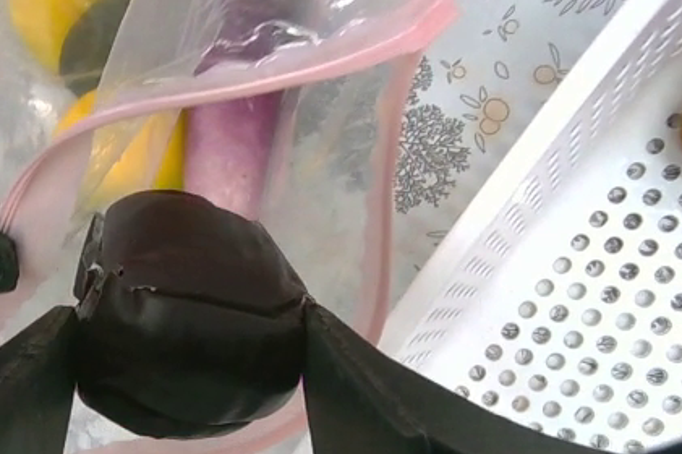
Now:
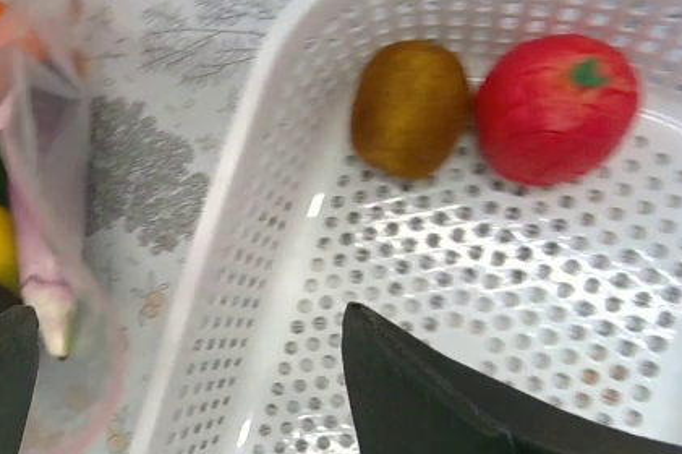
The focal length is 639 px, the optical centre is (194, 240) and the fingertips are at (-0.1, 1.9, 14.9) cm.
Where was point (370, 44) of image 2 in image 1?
out of view
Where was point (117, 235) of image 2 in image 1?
[304, 156]
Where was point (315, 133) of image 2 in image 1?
[624, 102]
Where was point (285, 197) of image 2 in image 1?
[562, 173]
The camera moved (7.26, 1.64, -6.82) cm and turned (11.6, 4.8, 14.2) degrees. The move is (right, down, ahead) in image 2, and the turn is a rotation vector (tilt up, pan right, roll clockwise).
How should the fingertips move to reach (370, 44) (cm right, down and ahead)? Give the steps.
Match in image 1: out of view, so can't triangulate
Depth ≈ 31.8 cm
Right of the camera = (x − centre x) × depth ÷ focal length = (370 − 194) × 31.8 ÷ 639 = 8.8 cm
Down from the camera = (y − centre y) × depth ÷ focal length = (44 − 240) × 31.8 ÷ 639 = -9.8 cm
From the fingertips = (right, down, depth) − fingertips = (8.8, -9.8, 31.8) − (-0.1, 1.9, 14.9) = (8.9, -11.7, 16.9) cm
Would the fingertips close on that exact spot? no
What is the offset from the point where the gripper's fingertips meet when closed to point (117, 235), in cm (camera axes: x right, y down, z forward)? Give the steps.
Match in image 1: (304, 156)
Lens distortion: small
Without the rotation = (304, 156) rotated by (-11.6, -4.8, -14.2) degrees = (242, 267)
Disparity in x = 242 − 117 = 125 px
Pixels from centre = 242 − 194 = 48 px
Depth = (focal length × move right − pixels from centre × move ahead) ÷ disparity = (639 × 7.26 − 48 × (-6.82)) ÷ 125 = (4639.14 − (-327.36)) ÷ 125 = 4966.5 ÷ 125 = 39.7 cm
Right of the camera = (x − centre x) × depth ÷ focal length = (117 − 194) × 39.7 ÷ 639 = -4.8 cm
Down from the camera = (y − centre y) × depth ÷ focal length = (235 − 240) × 39.7 ÷ 639 = -0.3 cm
From the fingertips = (right, down, depth) − fingertips = (-4.8, -0.3, 39.7) − (-0.1, 1.9, 14.9) = (-4.7, -2.2, 24.8) cm
Would the fingertips close on that exact spot? no
